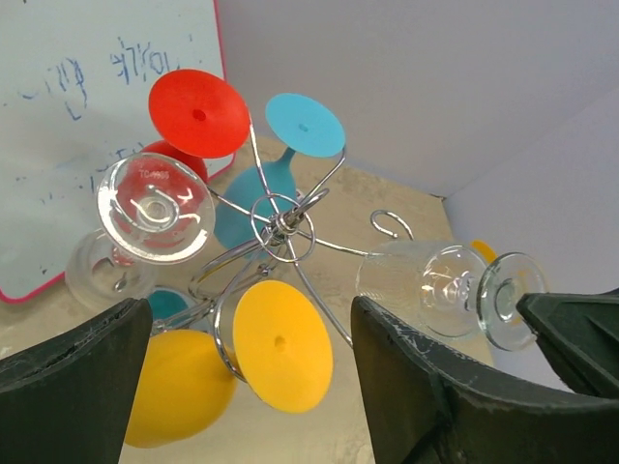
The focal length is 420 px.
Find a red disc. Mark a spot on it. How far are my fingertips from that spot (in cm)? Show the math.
Where the fingertips would meet: pixel (249, 306), depth ≈ 14.8 cm
Red disc: pixel (197, 110), depth ≈ 30.0 cm
Forward = object depth - fingertip depth = 30.0 - 14.8 = 15.2 cm
Right of the fingertips ≈ -4.5 cm
Down from the fingertips ≈ -11.6 cm
Distance = √(forward² + right² + down²) = √(15.2² + (-4.5)² + (-11.6)²) = 19.6 cm
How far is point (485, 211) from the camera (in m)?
1.011
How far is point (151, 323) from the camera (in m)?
0.149
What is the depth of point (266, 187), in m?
0.320
